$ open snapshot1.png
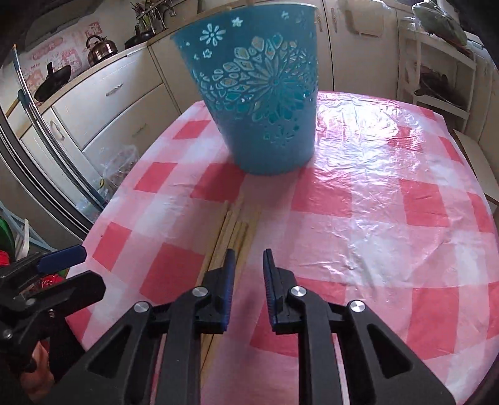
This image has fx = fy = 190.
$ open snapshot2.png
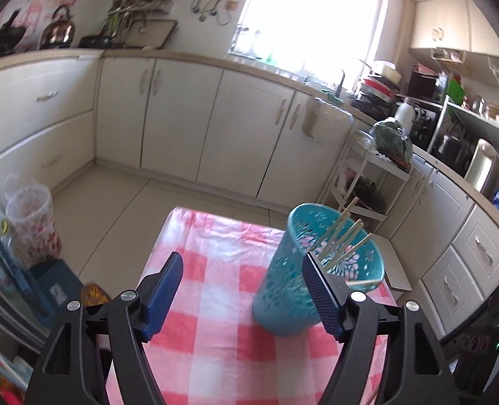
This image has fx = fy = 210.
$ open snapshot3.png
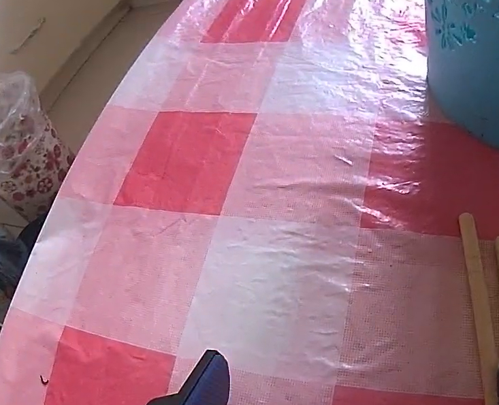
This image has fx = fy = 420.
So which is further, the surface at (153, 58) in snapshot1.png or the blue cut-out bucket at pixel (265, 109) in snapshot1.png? The surface at (153, 58) in snapshot1.png sits farther back.
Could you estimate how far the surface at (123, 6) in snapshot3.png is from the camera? The depth is 1296 mm.
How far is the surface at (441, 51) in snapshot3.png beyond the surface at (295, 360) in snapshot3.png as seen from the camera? Close to 21 mm.
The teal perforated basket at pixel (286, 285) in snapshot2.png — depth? The teal perforated basket at pixel (286, 285) in snapshot2.png sits about 202 mm away.
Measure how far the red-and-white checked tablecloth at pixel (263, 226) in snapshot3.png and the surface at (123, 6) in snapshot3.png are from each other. They're about 1406 mm apart.
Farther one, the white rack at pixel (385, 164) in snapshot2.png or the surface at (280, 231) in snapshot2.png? The white rack at pixel (385, 164) in snapshot2.png is deeper.
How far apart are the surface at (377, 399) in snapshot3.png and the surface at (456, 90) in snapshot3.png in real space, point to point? Just about 122 mm.
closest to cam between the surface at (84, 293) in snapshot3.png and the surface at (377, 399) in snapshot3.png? Looks like the surface at (377, 399) in snapshot3.png.
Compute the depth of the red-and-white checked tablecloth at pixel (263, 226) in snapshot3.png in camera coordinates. Approximately 158 mm.
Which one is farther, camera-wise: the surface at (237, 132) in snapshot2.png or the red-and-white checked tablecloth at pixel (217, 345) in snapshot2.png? Looks like the surface at (237, 132) in snapshot2.png.
